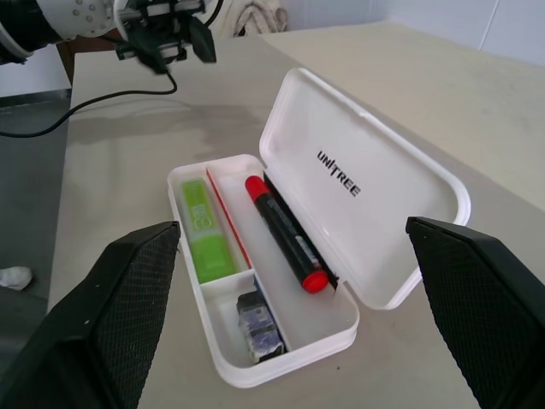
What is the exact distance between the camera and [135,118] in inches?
16.57

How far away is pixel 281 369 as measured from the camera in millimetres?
177

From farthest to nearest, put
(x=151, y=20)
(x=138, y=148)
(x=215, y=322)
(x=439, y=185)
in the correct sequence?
(x=138, y=148) → (x=151, y=20) → (x=215, y=322) → (x=439, y=185)

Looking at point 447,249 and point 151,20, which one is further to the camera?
point 151,20

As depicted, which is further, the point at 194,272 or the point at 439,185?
the point at 194,272

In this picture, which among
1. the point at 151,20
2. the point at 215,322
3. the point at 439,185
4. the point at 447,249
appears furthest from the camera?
the point at 151,20

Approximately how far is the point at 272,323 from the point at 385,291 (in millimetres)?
66

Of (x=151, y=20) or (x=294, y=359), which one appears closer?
(x=294, y=359)

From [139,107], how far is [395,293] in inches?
15.79

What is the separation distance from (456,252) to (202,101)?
1.426 ft

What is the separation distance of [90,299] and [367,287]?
0.561 ft

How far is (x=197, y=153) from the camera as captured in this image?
1.186 ft

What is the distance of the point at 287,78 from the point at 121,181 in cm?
18.3

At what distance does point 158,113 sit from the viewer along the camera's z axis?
432 mm

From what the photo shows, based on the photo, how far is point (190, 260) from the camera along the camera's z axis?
22.8 centimetres

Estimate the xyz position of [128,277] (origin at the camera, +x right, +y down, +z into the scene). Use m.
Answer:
(-0.028, 0.014, 0.066)

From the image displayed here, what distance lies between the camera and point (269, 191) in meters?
0.284

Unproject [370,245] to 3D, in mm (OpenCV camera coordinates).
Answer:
(59, 25, 205)

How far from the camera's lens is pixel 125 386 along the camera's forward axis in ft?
0.208

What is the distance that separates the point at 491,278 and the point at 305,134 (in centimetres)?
21.3

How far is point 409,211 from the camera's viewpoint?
0.182 m

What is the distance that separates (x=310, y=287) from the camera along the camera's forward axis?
0.216 meters

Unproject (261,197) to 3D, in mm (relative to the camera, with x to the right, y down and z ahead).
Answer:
(-9, -6, 277)
